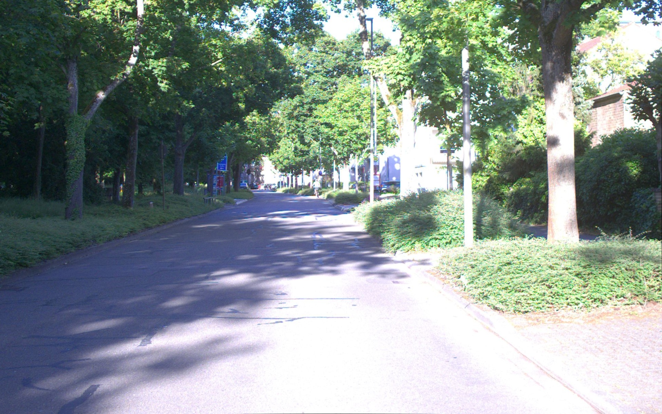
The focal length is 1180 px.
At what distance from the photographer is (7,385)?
9355 mm

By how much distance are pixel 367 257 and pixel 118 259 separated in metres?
5.06

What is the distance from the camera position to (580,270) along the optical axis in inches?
526

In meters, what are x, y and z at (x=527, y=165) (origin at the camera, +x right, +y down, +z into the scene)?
(7.11, -1.33, 42.24)

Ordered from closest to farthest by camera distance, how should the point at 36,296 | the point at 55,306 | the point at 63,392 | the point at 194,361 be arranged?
1. the point at 63,392
2. the point at 194,361
3. the point at 55,306
4. the point at 36,296

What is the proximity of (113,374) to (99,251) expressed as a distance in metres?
17.3

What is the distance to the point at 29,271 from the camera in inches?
819

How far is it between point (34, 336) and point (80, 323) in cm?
104

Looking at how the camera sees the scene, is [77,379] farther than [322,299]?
No

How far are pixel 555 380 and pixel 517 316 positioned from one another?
3595mm

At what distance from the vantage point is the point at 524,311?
516 inches

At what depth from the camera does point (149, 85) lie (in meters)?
44.1

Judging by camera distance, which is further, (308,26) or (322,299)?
(308,26)

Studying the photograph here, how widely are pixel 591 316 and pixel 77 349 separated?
542 centimetres

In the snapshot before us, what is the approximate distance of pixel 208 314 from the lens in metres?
14.1

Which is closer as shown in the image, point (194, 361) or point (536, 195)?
point (194, 361)

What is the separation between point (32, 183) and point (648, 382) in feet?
169

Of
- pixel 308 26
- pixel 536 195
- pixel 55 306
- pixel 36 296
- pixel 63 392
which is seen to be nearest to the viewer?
pixel 63 392

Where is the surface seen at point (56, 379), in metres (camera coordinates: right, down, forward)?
(-2.21, 1.42, 9.57)

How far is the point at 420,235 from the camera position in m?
25.2

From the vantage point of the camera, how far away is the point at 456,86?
28485mm

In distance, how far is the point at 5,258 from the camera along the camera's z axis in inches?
781

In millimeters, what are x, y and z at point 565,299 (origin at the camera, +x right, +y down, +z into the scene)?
(2617, 1064, 13052)
